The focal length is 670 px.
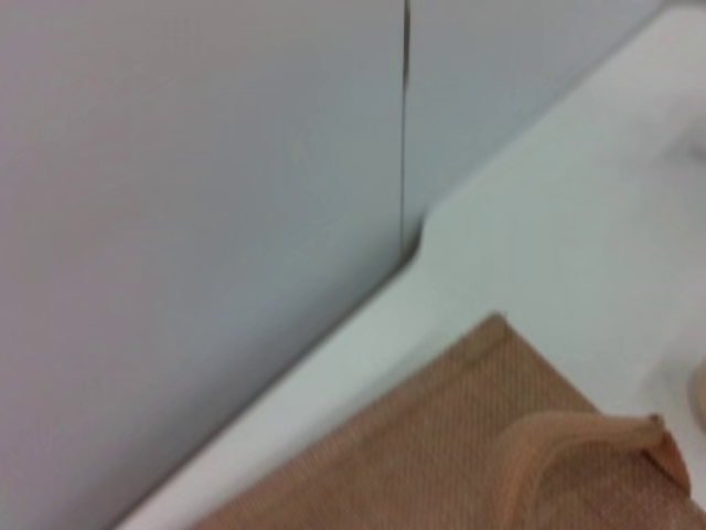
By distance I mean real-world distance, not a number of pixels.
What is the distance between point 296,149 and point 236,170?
3.8 centimetres

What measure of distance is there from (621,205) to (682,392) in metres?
0.153

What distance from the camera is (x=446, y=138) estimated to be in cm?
44.8

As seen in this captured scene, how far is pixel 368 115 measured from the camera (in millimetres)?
370

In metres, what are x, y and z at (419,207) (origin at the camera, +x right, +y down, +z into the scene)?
(0.052, -0.043, 0.470)

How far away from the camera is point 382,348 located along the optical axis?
0.405 meters

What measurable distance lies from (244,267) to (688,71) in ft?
1.476

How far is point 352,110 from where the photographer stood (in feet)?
1.173

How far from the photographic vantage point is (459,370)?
1.213 ft

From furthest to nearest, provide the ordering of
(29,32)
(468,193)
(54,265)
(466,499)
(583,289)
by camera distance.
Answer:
(468,193)
(583,289)
(466,499)
(54,265)
(29,32)

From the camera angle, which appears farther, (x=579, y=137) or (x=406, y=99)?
(x=579, y=137)

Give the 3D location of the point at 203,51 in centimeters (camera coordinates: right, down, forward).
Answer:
(-5.6, -8.6, 26.7)

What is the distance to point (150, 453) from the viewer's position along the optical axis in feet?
1.265

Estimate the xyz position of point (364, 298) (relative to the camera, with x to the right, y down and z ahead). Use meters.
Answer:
(0.013, 0.022, 0.475)

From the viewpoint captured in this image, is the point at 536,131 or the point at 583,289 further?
the point at 536,131

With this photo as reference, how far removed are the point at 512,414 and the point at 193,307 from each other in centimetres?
17.4

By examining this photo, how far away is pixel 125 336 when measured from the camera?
0.318 m

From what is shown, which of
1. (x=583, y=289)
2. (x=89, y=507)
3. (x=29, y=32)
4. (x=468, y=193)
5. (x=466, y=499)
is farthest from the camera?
(x=468, y=193)

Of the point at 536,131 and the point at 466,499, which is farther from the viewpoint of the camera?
the point at 536,131

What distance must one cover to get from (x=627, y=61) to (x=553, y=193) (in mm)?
197

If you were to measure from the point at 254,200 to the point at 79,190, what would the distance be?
96 mm

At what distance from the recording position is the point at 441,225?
1.544 ft

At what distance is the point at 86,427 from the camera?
33.4 centimetres
